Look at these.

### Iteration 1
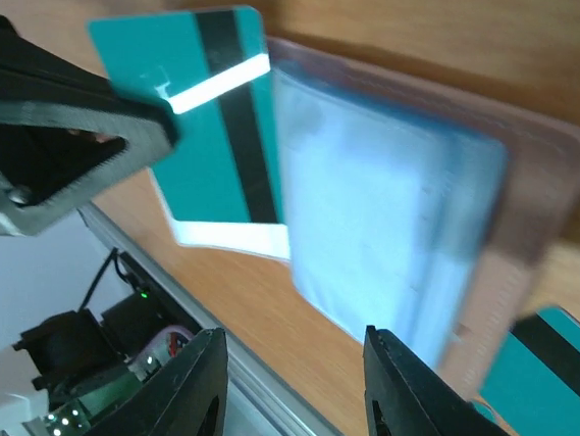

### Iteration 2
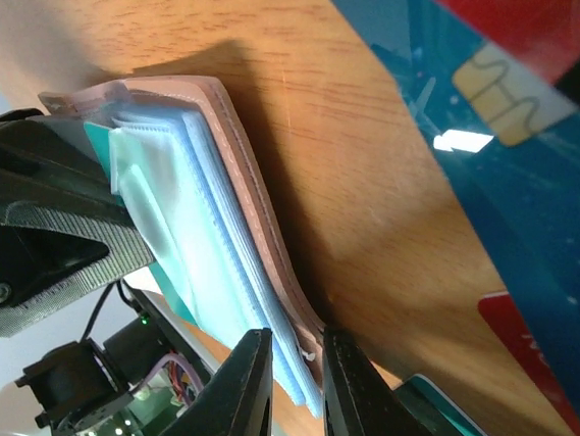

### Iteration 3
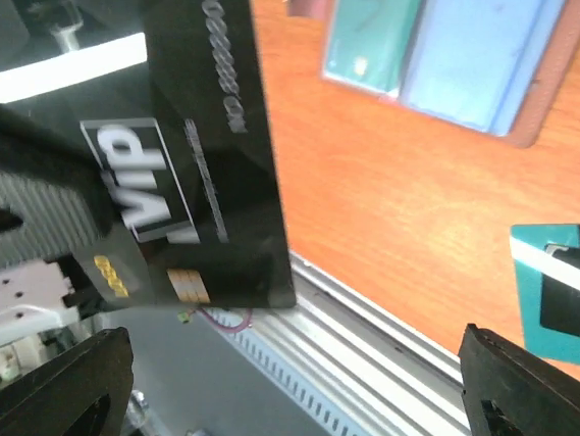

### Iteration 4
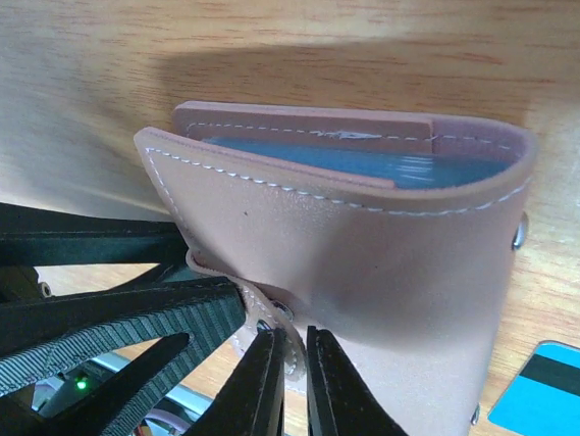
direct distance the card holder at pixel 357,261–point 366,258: 0.2 centimetres
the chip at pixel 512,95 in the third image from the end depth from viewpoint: 3.3 centimetres
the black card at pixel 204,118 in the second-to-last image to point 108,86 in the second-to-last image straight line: 1.6 centimetres
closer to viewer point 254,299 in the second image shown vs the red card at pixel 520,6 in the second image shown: The red card at pixel 520,6 in the second image shown
